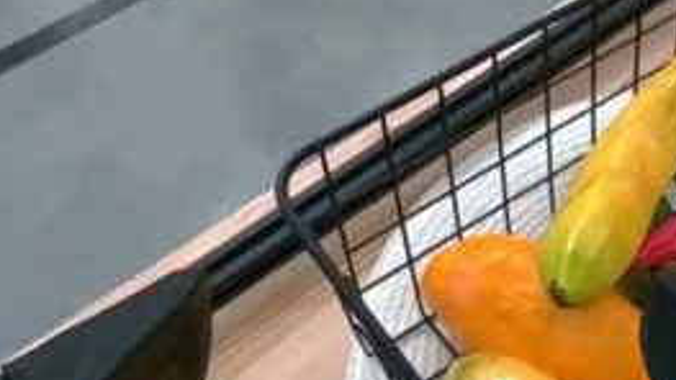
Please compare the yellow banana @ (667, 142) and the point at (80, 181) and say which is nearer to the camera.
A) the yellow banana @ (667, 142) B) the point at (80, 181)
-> A
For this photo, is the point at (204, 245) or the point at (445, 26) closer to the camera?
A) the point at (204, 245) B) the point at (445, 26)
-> A
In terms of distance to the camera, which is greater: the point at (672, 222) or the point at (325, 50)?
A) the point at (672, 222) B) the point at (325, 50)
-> B
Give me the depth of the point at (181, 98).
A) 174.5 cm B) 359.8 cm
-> A
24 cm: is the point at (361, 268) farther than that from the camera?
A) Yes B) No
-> A
